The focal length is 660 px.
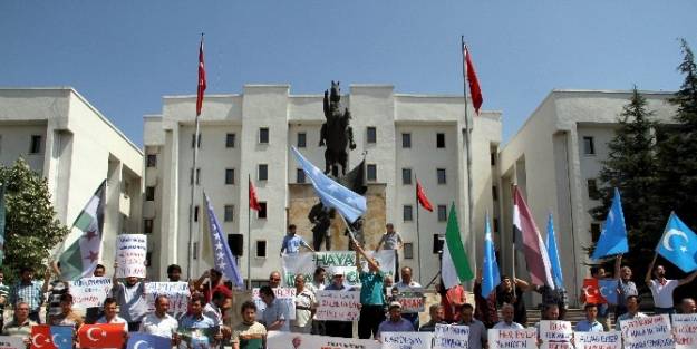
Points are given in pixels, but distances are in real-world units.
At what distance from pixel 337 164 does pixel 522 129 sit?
31.5 metres

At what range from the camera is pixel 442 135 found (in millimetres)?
51156

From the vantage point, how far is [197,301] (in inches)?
345

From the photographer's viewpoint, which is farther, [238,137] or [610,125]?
[238,137]

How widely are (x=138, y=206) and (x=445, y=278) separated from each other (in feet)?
151

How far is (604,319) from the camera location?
11.9 meters

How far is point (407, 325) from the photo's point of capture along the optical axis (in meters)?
9.44

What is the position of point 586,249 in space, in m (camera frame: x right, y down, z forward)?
(11.81, 3.71, 32.78)

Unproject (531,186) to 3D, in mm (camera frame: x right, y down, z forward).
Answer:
(12973, 870, 46781)

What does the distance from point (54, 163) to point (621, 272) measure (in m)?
37.7

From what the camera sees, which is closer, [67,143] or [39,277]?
[39,277]

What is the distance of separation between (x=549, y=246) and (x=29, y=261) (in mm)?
27019

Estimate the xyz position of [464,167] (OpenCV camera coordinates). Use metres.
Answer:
(8.72, -0.50, 49.59)

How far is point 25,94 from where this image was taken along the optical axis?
42.7m

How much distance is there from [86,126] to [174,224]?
30.7 feet

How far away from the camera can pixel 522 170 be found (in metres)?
50.0

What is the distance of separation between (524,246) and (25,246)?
27.1 metres

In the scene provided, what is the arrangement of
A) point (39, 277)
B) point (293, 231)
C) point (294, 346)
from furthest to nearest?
point (39, 277), point (293, 231), point (294, 346)

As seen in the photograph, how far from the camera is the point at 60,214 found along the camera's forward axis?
135 ft

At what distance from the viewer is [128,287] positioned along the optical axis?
10.3m

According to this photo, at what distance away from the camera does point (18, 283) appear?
1208 centimetres

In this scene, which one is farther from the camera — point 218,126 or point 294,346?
point 218,126

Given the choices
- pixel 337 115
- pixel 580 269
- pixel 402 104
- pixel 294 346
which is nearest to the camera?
pixel 294 346
